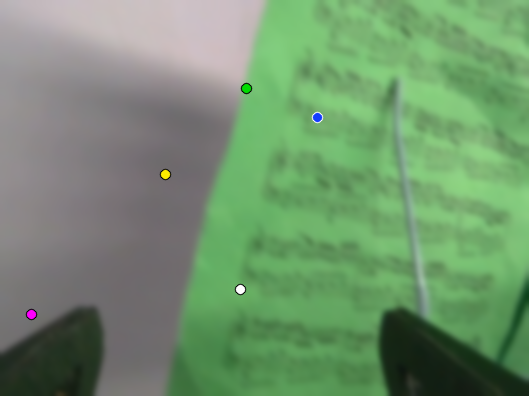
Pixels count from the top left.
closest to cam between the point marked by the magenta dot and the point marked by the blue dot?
the point marked by the blue dot
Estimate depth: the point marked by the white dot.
The depth is 16.5cm.
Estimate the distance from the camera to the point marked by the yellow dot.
51.9cm or so.
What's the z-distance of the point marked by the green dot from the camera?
It's about 14.6cm away.
